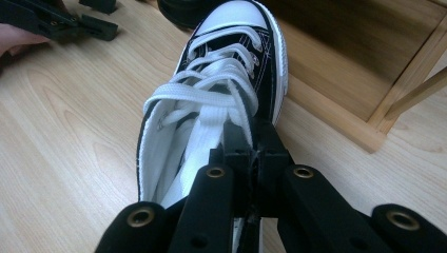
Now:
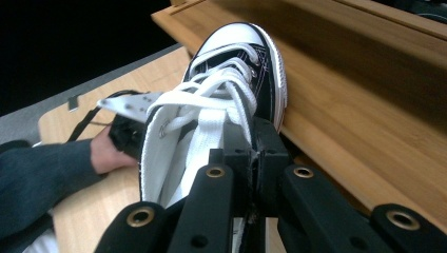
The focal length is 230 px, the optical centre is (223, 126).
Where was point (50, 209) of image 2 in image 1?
out of view
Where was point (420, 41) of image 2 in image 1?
out of view
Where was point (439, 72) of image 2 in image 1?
out of view
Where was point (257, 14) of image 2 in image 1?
out of view
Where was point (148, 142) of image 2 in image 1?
moved
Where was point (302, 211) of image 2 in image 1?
on the gripper
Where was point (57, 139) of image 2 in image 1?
out of view
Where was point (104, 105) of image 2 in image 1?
out of view
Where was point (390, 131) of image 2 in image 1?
out of view
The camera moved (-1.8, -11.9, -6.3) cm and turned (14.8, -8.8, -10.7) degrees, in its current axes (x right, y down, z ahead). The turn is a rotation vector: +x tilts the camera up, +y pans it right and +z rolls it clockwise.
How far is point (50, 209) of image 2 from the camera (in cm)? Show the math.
Same point in image 1: out of view, so can't triangulate
Depth by eye ≈ 37.4 cm
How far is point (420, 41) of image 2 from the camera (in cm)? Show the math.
Same point in image 1: out of view, so can't triangulate
Depth by eye ≈ 24.3 cm
